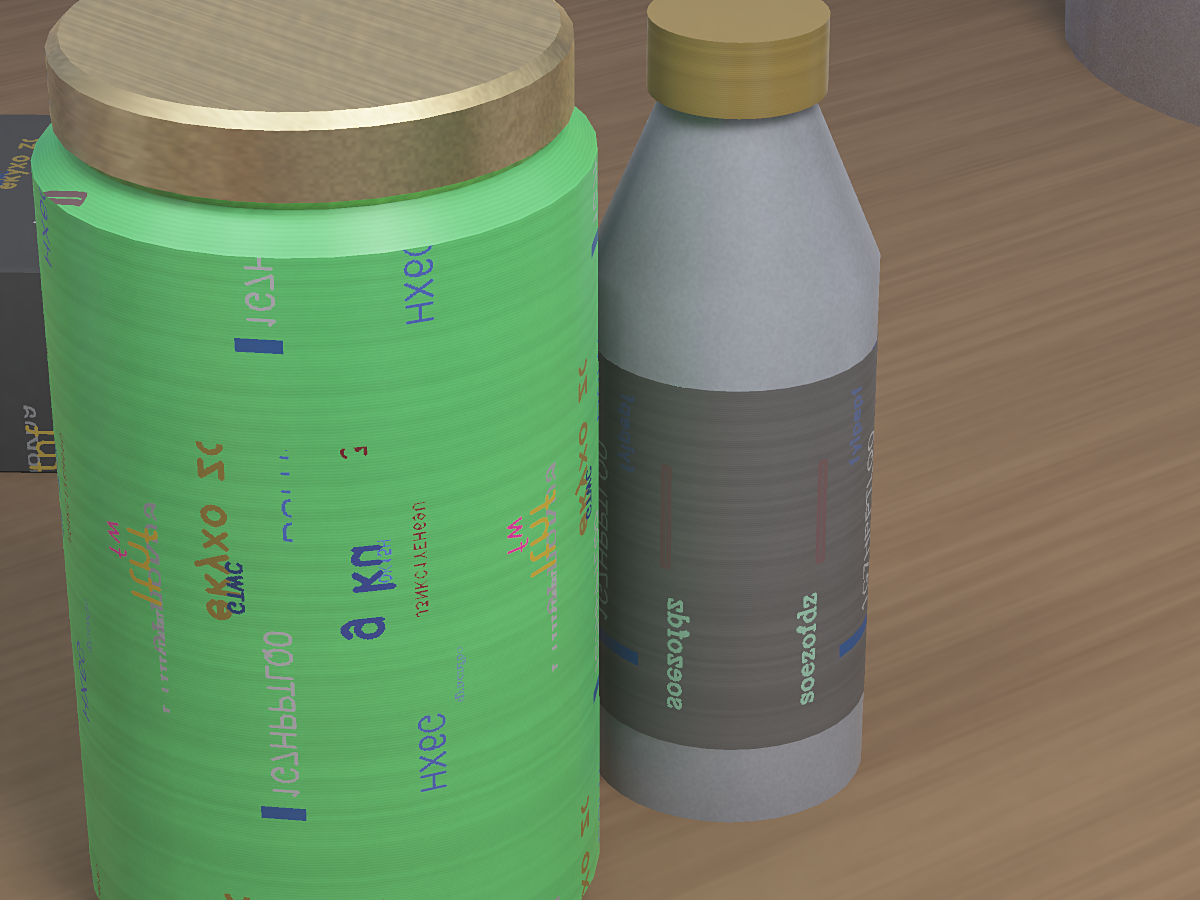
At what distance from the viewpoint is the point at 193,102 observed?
47.1cm

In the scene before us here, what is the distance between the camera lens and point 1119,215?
831 mm

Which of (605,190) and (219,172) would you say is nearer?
(219,172)

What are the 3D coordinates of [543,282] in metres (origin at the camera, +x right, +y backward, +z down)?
(-0.008, -0.494, -0.025)

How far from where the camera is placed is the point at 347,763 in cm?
51.0

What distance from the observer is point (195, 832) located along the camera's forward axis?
52.2 cm

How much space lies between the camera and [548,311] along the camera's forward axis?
0.50m

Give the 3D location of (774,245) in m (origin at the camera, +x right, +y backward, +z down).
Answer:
(0.028, -0.541, -0.033)

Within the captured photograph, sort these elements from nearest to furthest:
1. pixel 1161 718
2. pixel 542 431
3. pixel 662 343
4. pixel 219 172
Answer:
pixel 219 172 < pixel 542 431 < pixel 662 343 < pixel 1161 718

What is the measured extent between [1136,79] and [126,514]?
46.6 centimetres

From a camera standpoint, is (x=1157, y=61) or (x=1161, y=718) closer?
(x=1161, y=718)

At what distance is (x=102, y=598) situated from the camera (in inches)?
20.29

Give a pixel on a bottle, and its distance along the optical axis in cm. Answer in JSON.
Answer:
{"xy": [734, 426], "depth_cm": 55.0}

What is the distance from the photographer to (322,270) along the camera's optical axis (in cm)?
47.3

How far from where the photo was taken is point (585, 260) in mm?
506

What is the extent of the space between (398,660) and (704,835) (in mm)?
99

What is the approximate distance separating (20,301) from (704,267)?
0.20 m

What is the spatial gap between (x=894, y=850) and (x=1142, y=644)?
0.291 feet
